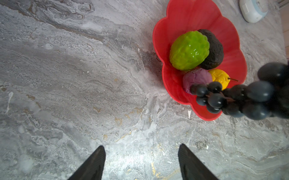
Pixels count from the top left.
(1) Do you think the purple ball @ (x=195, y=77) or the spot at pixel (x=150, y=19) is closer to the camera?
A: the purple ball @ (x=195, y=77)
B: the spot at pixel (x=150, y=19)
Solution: A
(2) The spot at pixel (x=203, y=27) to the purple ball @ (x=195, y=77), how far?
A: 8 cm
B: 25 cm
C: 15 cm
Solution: C
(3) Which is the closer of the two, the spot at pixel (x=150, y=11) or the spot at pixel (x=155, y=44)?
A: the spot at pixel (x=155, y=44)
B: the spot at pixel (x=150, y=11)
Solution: A
